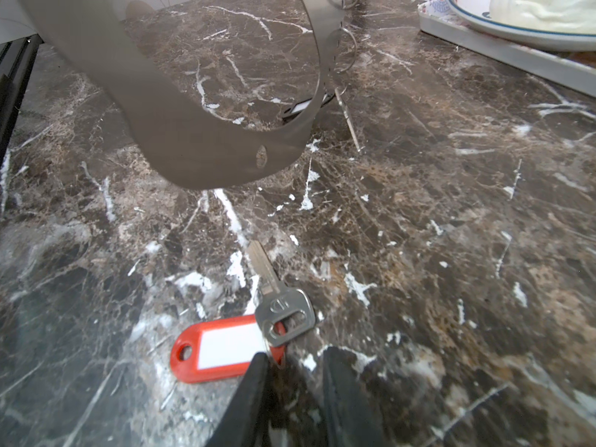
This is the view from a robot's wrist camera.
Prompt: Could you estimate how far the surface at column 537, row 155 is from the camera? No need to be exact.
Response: 152 mm

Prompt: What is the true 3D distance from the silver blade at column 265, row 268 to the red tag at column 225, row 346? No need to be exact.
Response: 38 mm

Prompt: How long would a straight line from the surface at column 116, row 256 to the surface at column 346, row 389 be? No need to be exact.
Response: 140 mm

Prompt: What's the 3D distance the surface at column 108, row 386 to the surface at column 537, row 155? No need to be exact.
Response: 251 mm

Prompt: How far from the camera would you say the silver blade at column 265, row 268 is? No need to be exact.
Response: 127 mm

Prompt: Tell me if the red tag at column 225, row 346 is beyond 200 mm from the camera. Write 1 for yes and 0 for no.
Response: 0

